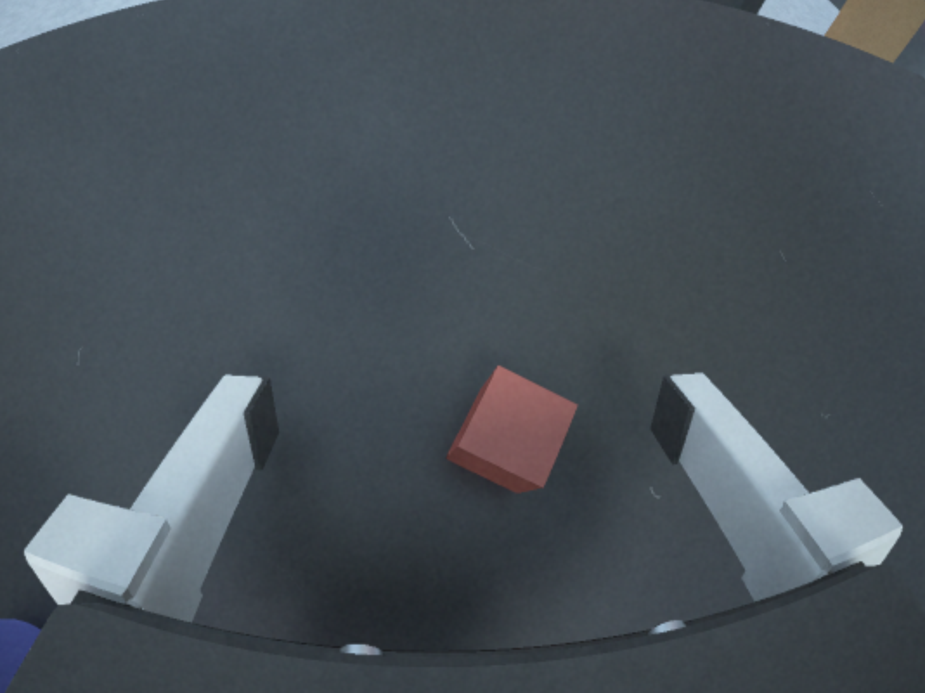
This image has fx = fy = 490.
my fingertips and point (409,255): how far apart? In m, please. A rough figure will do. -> 0.07 meters
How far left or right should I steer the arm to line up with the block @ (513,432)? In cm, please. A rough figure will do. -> 1 centimeter to the right
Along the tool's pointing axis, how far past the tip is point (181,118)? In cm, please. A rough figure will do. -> 11 centimeters
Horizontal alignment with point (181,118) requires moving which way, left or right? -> left
